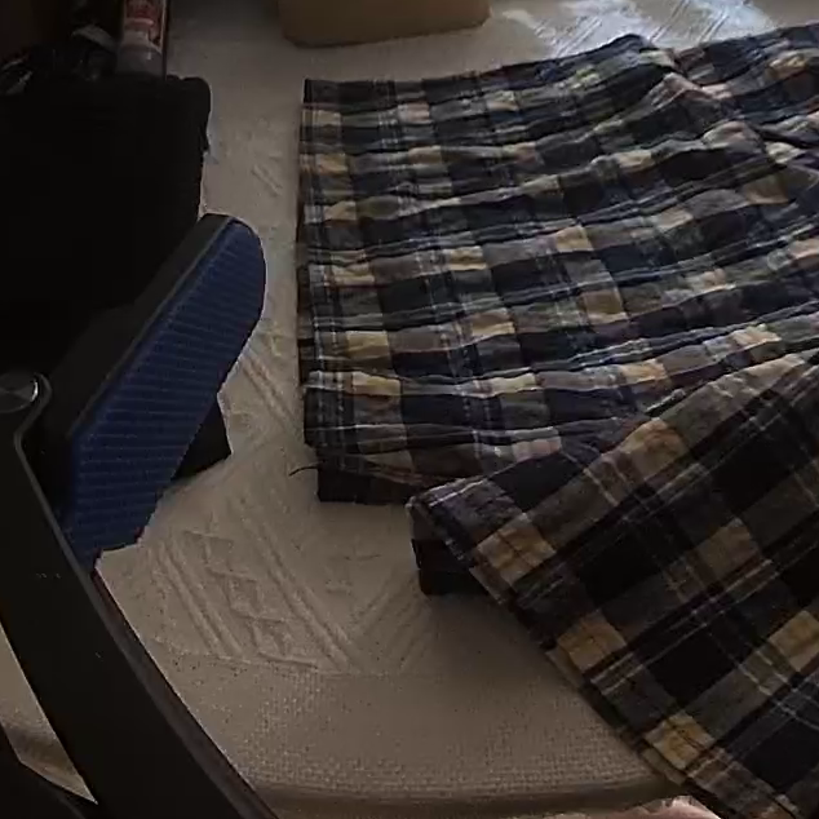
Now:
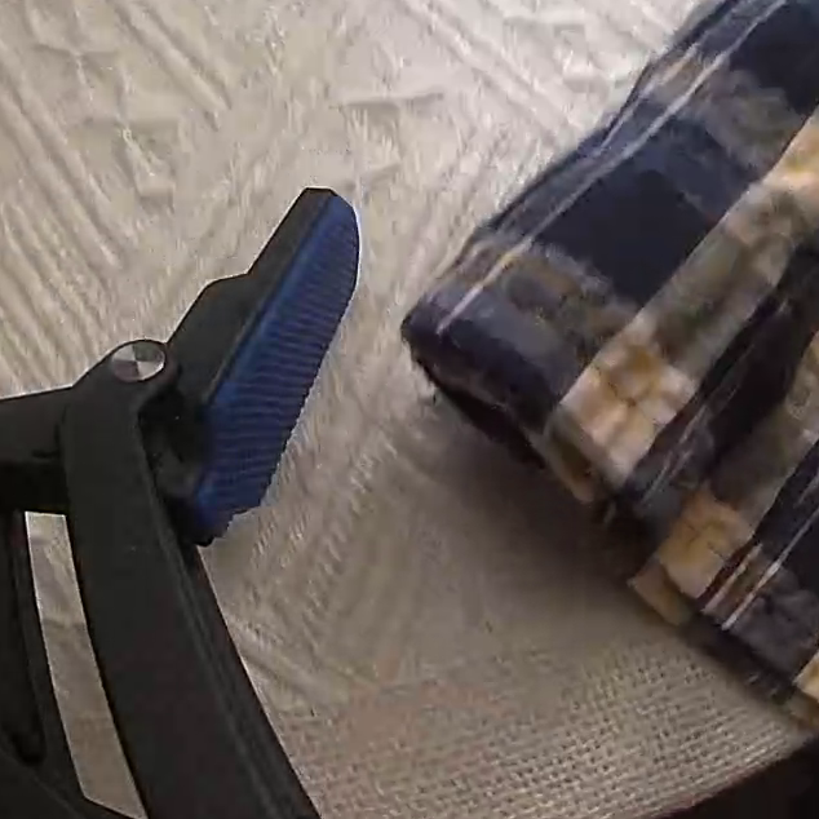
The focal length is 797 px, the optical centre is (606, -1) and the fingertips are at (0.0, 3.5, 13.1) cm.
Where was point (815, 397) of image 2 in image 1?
[691, 578]
